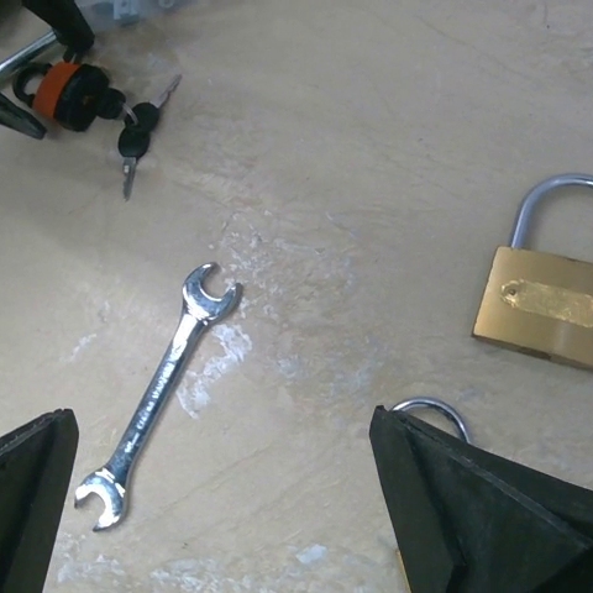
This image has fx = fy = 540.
Turn this picture upside down. Is the brass padlock @ (557, 308) then on the left or right of the wrench @ (162, 388)?
[a] right [b] left
Answer: b
If I poke the right side of the brass padlock @ (557, 308), as seen in the image, does it move closer to the wrench @ (162, 388)?
[a] yes [b] no
Answer: a
